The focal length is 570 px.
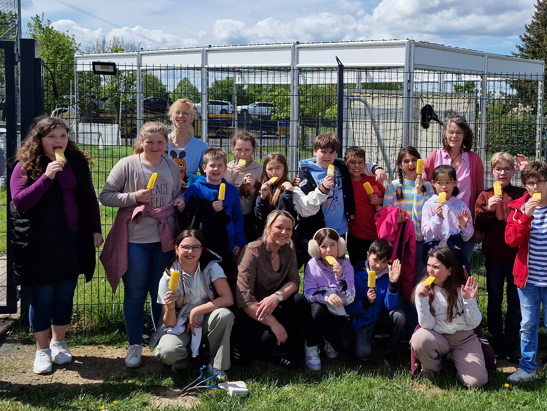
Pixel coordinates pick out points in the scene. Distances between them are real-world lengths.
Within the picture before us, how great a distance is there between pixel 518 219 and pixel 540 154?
1.84 metres

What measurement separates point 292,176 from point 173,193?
2.33 m

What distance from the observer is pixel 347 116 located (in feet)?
20.5

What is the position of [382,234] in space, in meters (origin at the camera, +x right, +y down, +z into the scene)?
(0.92, 0.25, 4.78)

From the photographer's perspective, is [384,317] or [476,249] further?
[476,249]

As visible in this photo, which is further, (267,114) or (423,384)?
(267,114)

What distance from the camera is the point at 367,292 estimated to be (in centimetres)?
484

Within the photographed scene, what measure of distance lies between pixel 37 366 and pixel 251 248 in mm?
1855

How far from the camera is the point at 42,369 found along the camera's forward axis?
4.40m

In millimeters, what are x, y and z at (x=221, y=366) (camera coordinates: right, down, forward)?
(-391, 1208, 4318)

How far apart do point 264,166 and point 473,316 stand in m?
2.08

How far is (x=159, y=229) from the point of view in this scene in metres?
4.54

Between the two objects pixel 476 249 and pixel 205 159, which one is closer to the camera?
pixel 205 159

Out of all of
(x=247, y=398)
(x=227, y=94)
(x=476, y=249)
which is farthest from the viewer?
(x=476, y=249)

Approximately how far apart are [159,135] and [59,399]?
2012mm

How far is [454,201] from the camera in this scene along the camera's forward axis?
4684 millimetres

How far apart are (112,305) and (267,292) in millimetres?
1671

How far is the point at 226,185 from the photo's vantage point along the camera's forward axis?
15.6ft

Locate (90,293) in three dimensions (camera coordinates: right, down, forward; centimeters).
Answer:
(-178, 85, 561)

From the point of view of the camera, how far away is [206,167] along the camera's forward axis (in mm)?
4686

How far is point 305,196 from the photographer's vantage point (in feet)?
15.6

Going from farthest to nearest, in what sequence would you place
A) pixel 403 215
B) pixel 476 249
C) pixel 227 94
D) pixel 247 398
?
pixel 476 249
pixel 227 94
pixel 403 215
pixel 247 398

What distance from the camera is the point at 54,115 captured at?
5299mm
